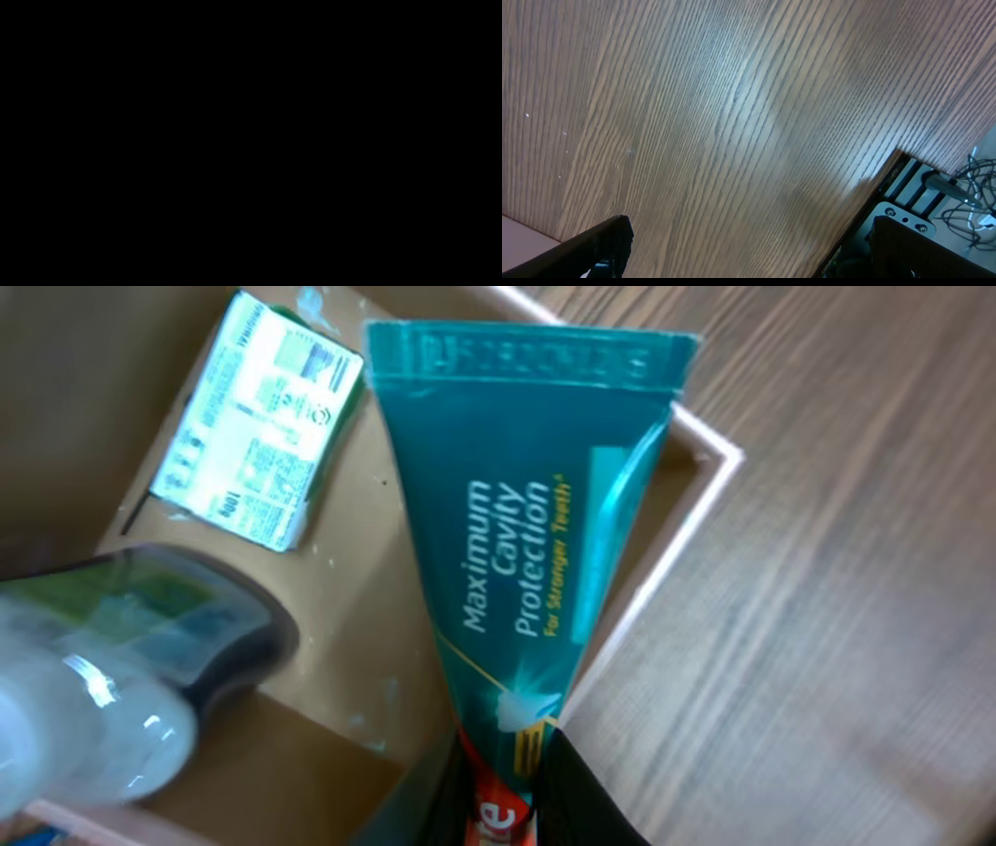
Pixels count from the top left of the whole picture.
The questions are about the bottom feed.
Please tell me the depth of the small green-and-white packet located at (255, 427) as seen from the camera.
approx. 0.198 m

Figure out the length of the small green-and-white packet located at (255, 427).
approx. 0.087 m

